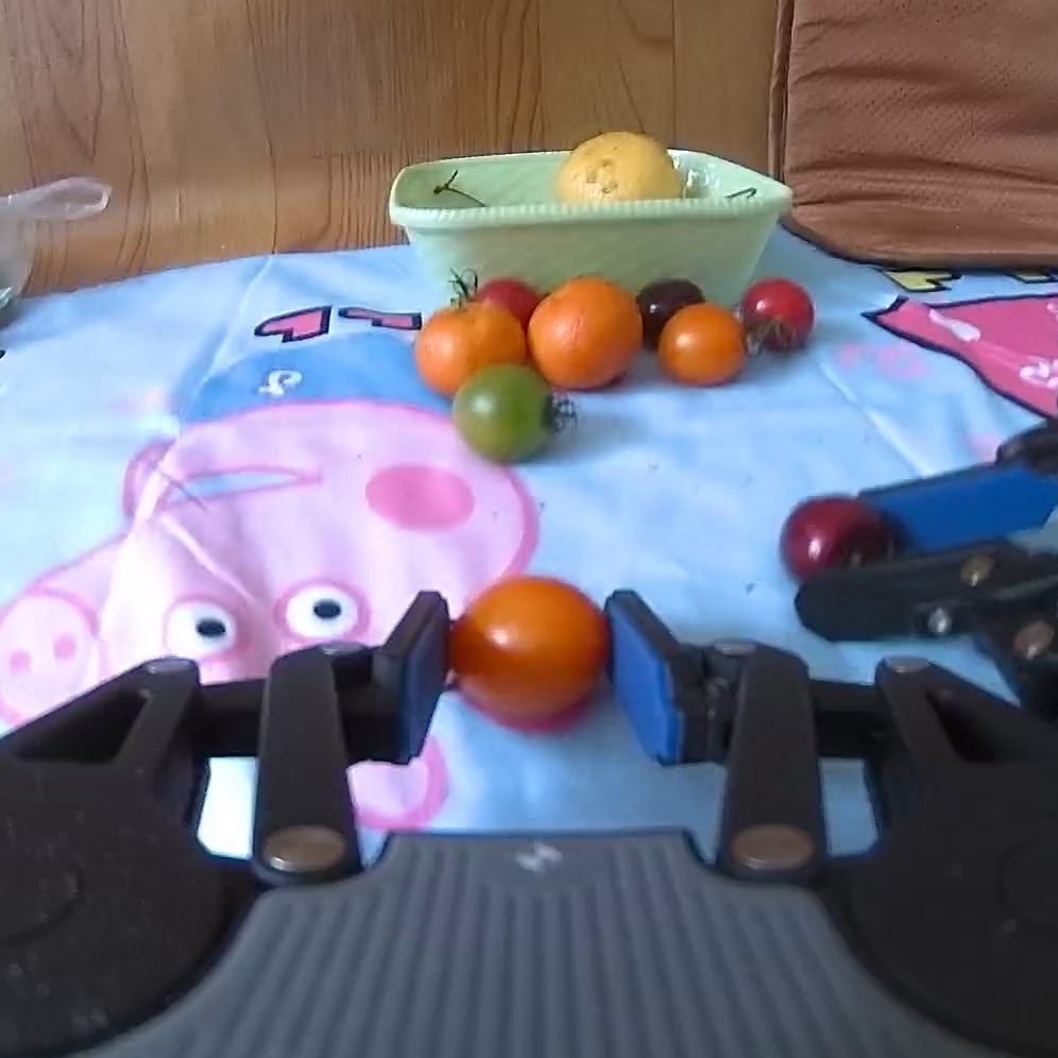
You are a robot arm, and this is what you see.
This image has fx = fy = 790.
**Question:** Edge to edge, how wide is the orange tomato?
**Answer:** Approximately 2.9 cm.

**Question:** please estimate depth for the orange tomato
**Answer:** Approximately 13.8 cm.

